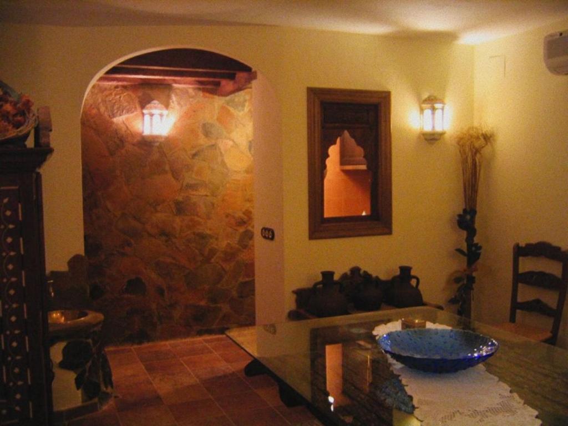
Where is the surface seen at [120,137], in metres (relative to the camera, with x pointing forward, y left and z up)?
(4.83, 1.33, 0.61)

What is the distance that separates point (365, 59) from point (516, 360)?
2.53 meters

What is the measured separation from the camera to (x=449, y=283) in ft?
14.6

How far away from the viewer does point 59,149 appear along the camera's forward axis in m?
3.53

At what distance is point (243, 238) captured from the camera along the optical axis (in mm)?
5258

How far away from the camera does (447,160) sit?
4.42 m

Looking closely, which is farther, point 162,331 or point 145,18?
point 162,331

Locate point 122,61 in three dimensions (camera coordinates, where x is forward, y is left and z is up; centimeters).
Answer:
(387, 105, 99)

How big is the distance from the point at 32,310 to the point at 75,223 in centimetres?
149

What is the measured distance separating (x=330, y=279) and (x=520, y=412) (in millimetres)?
2173

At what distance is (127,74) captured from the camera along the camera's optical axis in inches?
178

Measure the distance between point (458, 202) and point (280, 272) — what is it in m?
1.47

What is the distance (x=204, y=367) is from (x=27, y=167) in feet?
8.41

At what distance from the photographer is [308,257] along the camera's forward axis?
13.3ft

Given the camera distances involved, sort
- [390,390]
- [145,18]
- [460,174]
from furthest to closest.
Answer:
1. [460,174]
2. [145,18]
3. [390,390]

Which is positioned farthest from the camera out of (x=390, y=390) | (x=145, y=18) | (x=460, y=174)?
(x=460, y=174)

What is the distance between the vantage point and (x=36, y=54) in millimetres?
3469

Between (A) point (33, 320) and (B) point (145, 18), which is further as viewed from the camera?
(B) point (145, 18)

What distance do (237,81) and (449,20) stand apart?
5.64 feet

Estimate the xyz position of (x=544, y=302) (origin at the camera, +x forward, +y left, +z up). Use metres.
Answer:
(3.85, -1.68, -0.58)

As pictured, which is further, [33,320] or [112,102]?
[112,102]

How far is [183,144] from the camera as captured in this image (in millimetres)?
5035

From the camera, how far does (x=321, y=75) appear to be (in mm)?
4020
